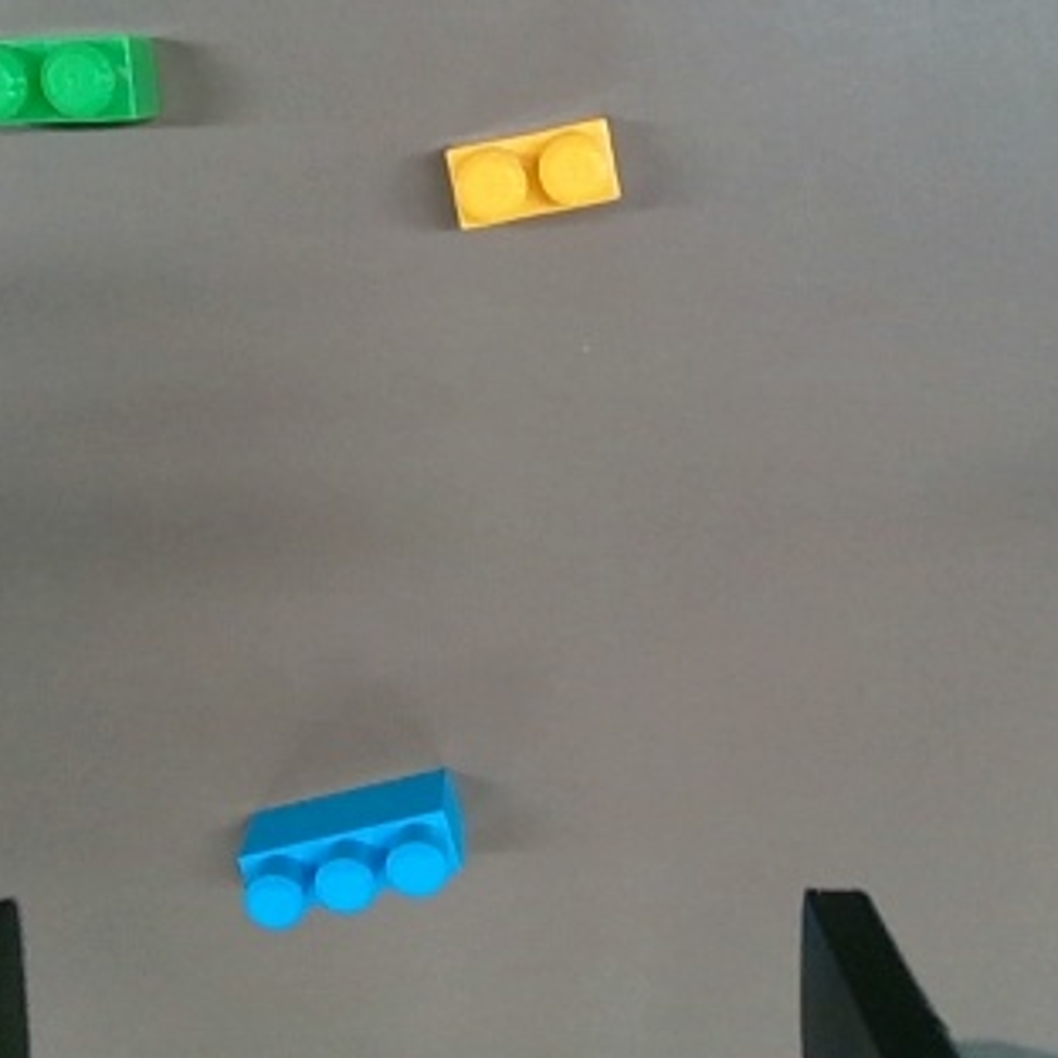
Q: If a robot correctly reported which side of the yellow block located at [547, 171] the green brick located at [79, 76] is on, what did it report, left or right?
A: left
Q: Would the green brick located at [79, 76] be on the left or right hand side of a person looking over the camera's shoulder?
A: left
